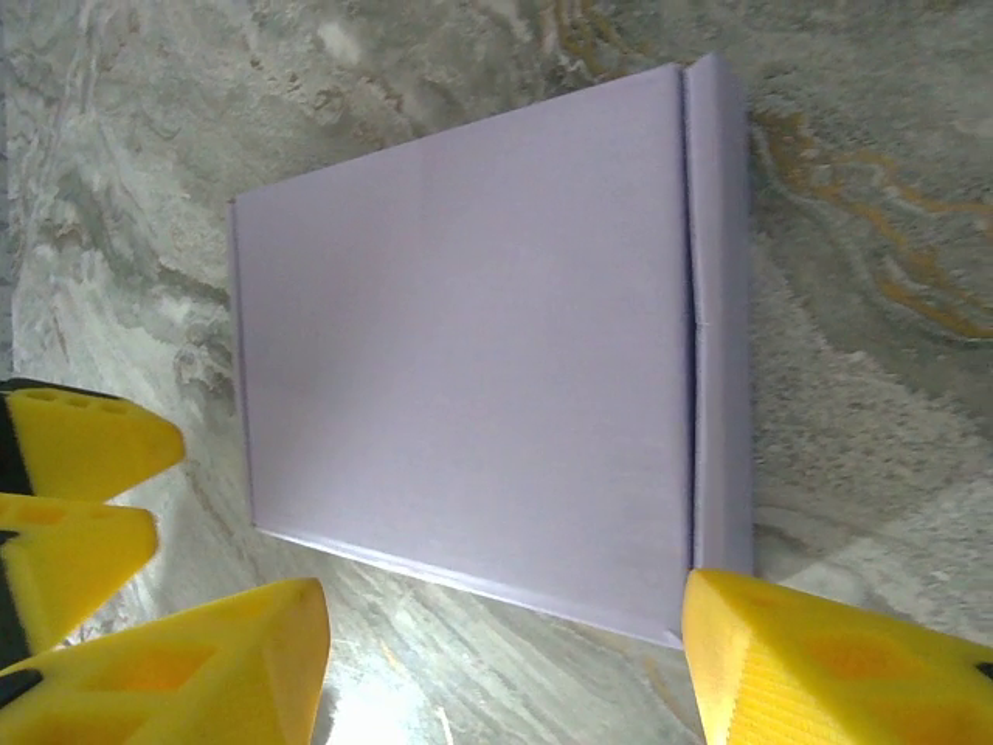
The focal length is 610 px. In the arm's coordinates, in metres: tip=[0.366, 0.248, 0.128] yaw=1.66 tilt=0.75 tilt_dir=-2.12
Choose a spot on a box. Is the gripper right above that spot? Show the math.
Box: at (491, 311)
Where the gripper would land: (670, 509)
Gap right in the picture ≈ -0.052 m
Gap up in the picture ≈ 0.052 m
Picture right, in the arm's axes = (cos(yaw), sin(yaw)) = (cos(1.66), sin(1.66)) = (-0.089, 0.996)
Picture up, in the arm's axes = (-sin(yaw), cos(yaw)) = (-0.996, -0.089)
Move = gap right × picture right + gap up × picture up = -0.052 × (-0.089, 0.996) + 0.052 × (-0.996, -0.089) = (-0.047, -0.056) m
Target = tip + move = (0.366, 0.248) + (-0.047, -0.056) = (0.319, 0.192) m
Length of the move = √((-0.047)² + (-0.056)²) = 0.073 m
Lined up (within 0.02 m)? 0.073 ≥ 0.02, so no
